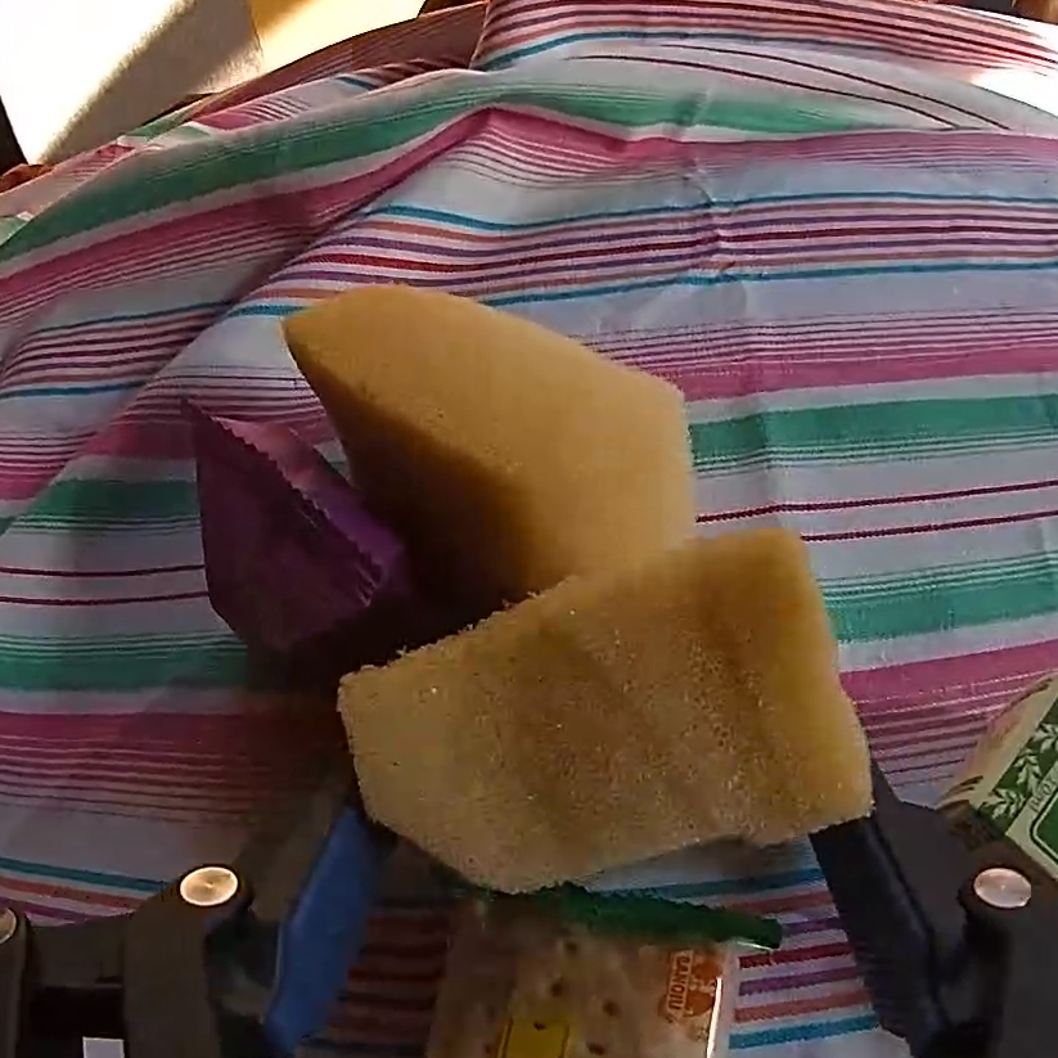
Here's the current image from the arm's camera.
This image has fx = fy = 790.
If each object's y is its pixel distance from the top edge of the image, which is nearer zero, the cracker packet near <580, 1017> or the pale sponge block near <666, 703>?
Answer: The pale sponge block
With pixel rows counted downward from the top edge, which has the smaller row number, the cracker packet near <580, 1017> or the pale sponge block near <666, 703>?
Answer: The pale sponge block
